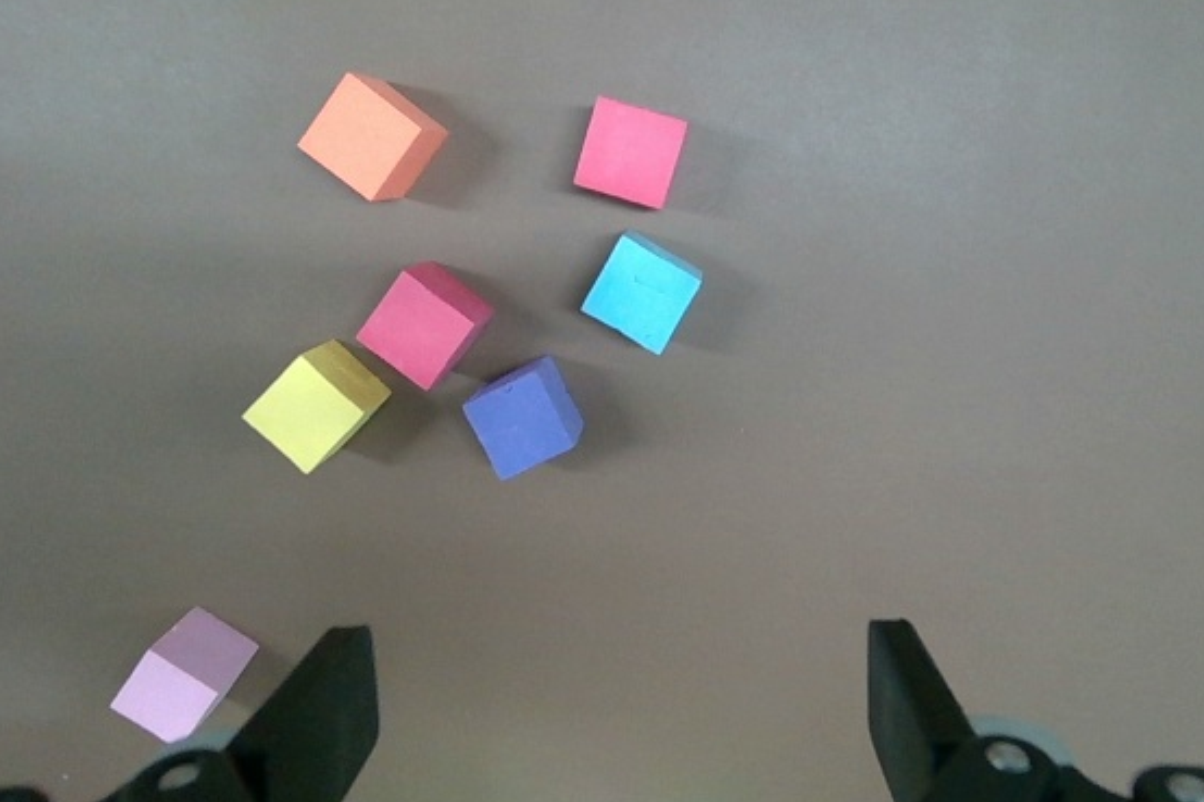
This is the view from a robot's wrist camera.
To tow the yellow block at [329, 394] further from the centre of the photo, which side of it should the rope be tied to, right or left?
Left
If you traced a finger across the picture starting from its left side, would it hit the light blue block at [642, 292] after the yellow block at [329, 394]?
Yes
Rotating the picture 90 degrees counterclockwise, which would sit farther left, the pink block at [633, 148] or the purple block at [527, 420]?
The pink block
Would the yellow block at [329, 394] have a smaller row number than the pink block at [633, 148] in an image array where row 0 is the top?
No
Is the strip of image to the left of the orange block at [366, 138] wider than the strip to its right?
No
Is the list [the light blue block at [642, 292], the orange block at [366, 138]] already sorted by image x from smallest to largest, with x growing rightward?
No
